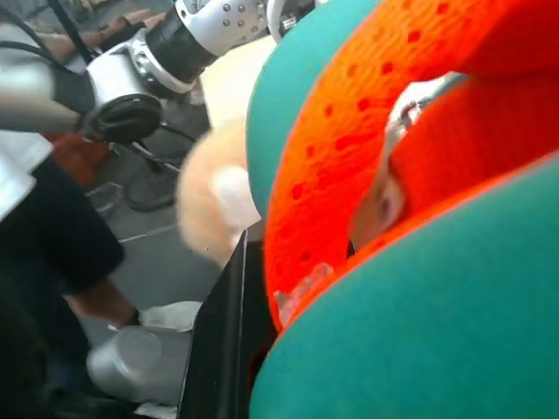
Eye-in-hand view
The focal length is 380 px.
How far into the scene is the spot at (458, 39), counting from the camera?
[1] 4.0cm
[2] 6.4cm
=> [2] 6.4cm
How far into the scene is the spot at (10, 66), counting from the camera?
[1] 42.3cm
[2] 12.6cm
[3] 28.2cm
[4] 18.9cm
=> [3] 28.2cm
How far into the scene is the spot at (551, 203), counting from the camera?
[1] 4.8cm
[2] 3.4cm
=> [1] 4.8cm
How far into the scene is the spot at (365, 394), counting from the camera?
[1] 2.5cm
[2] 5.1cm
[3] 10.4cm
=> [2] 5.1cm
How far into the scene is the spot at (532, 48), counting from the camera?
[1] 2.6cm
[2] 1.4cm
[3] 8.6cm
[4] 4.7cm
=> [3] 8.6cm
